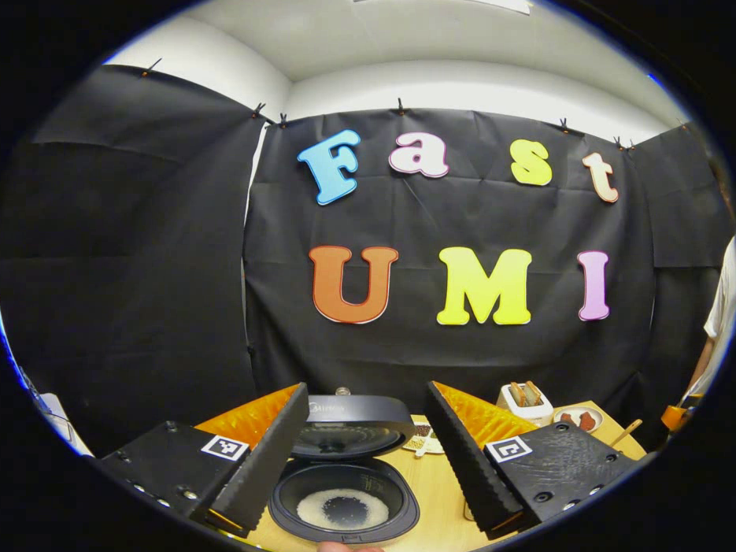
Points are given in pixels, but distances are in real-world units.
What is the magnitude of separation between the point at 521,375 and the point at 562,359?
0.561 ft

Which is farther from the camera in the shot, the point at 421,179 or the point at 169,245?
the point at 421,179

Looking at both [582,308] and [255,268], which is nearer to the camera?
[582,308]

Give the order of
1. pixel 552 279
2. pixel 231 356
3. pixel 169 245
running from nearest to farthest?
pixel 169 245
pixel 552 279
pixel 231 356

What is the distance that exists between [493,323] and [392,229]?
50.3cm

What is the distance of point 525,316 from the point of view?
2.350ft

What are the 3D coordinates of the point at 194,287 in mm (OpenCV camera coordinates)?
(-583, 39, 701)

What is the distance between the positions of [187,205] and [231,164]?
267 millimetres

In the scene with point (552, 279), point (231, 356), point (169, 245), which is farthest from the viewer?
point (231, 356)

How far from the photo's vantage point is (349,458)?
297 millimetres

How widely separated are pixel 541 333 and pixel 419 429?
1.734ft

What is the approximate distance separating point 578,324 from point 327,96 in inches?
64.76

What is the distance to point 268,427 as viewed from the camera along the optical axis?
3.41 inches

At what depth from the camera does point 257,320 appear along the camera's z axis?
2.950 ft

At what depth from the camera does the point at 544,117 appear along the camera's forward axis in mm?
670

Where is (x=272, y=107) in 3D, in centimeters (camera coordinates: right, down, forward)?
(-51.8, -101.5, 97.7)

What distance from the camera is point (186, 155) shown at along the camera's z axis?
0.600 metres

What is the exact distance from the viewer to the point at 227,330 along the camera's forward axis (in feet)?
2.667

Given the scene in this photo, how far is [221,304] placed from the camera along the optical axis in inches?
31.39

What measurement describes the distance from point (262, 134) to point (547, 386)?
166.7 cm

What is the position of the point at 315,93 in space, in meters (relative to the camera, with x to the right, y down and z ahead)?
(-0.311, -1.167, 1.034)

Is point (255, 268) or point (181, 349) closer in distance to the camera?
point (181, 349)

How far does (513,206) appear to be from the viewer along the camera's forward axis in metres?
0.739
